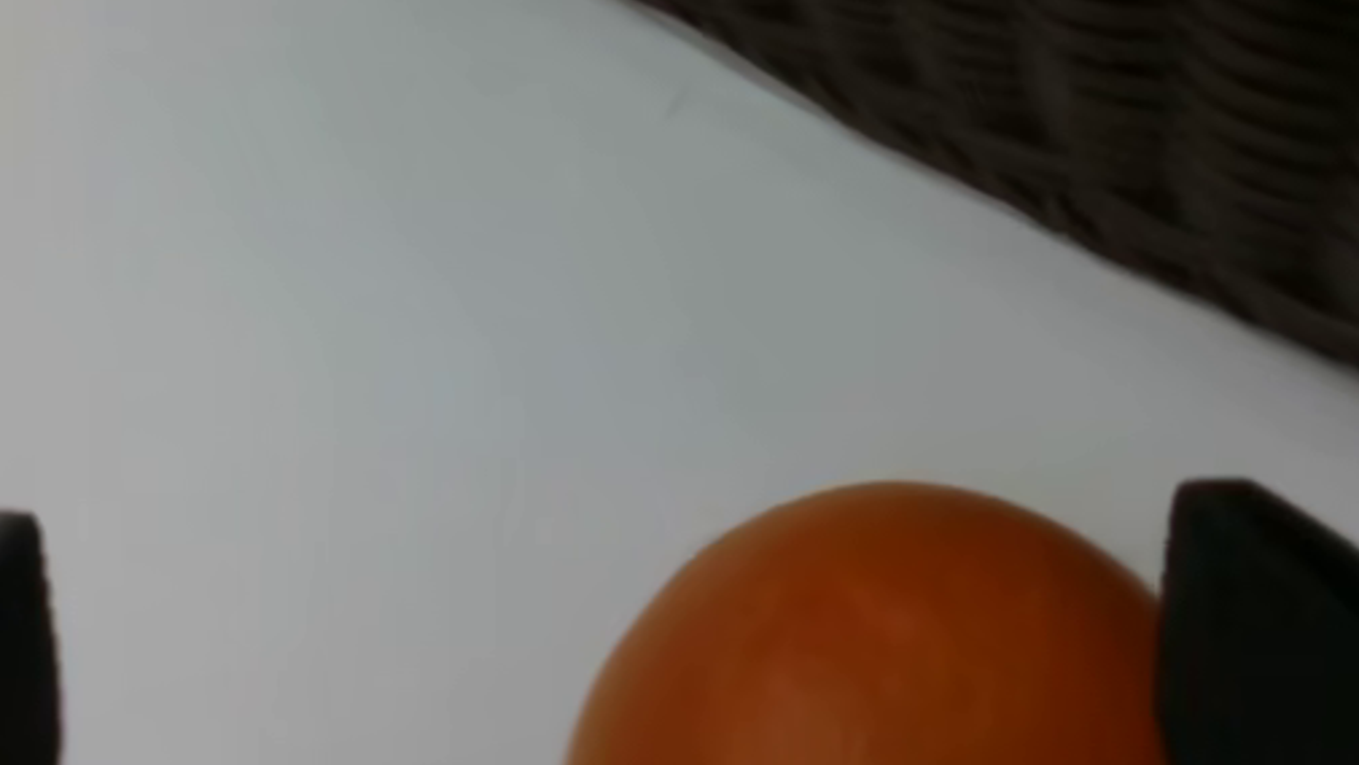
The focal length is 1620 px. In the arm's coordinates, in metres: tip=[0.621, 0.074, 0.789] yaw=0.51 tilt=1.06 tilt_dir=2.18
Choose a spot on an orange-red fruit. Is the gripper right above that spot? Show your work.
Orange-red fruit: at (878, 655)
Where the gripper would land: (664, 722)
Gap right in the image ≈ 0.018 m
Gap up in the image ≈ 0.002 m
Image right, in the arm's axes = (cos(yaw), sin(yaw)) = (cos(0.51), sin(0.51)) = (0.873, 0.488)
Image up, in the arm's axes = (-sin(yaw), cos(yaw)) = (-0.488, 0.873)
Move = gap right · image right + gap up · image up = 0.018 · (0.873, 0.488) + 0.002 · (-0.488, 0.873) = (0.015, 0.011) m
Target = tip + move = (0.621, 0.074) + (0.015, 0.011) = (0.636, 0.085) m
Length of the move = √(0.015² + 0.011²) = 0.019 m
Lined up (within 0.02 m)? 0.019 < 0.02, so yes
